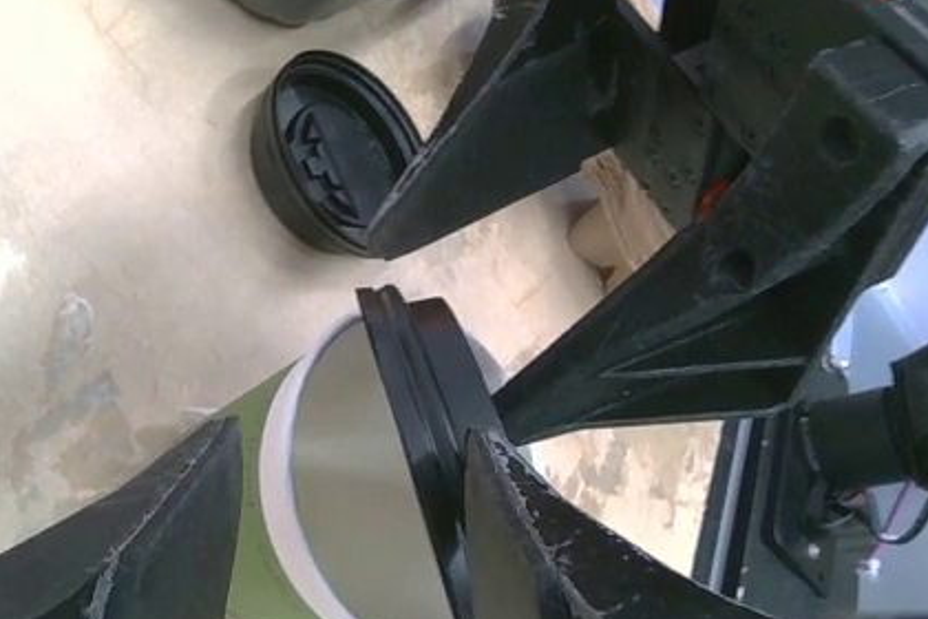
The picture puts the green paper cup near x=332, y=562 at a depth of 178 millimetres.
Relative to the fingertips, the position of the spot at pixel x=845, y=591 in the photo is lower.
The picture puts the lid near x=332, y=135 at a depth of 375 millimetres.
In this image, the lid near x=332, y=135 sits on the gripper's left.
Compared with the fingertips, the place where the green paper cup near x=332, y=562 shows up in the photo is lower.
